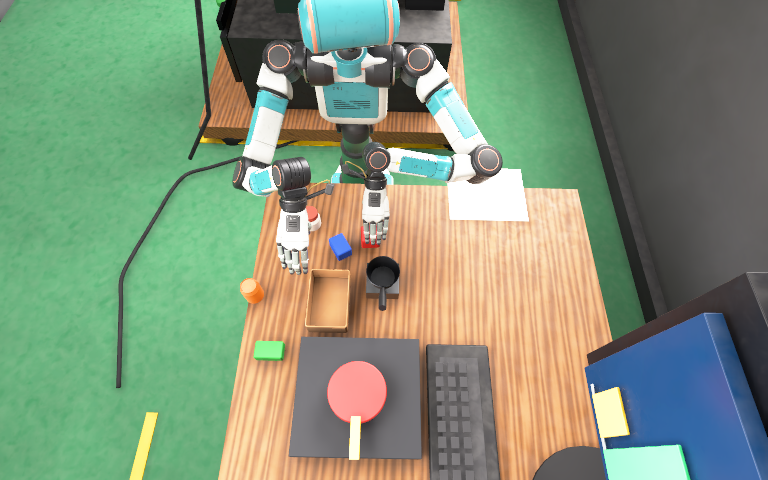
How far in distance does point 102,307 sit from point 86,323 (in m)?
0.095

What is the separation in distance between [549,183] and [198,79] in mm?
2319

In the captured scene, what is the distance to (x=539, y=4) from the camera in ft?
10.655

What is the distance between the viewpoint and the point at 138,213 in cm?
233.6

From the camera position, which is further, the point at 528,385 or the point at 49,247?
the point at 49,247

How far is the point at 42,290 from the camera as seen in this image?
2.122 meters

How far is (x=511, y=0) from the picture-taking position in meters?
3.264

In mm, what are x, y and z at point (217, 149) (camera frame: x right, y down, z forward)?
(-991, -539, 2549)

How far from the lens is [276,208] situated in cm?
146.9

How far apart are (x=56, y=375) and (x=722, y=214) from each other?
9.632 ft

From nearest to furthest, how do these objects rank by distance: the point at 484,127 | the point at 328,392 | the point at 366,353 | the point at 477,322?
the point at 328,392
the point at 366,353
the point at 477,322
the point at 484,127

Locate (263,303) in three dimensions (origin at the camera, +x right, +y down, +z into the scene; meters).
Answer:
(-0.369, 0.194, 1.311)

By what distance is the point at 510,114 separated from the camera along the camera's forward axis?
8.935ft

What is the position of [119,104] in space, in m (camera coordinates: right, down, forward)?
(-1.667, -0.854, 2.699)

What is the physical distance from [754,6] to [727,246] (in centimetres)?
89.9

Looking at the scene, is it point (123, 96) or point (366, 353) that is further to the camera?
point (123, 96)

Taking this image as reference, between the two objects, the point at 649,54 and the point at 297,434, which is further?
the point at 649,54

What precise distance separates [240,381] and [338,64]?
36.54 inches

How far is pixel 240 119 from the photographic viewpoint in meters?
2.464

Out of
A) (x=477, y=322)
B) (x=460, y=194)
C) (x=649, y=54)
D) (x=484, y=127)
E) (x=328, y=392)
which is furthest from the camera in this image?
(x=484, y=127)

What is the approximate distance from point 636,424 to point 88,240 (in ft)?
8.274

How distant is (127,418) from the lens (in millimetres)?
1860

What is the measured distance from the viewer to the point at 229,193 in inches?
94.76
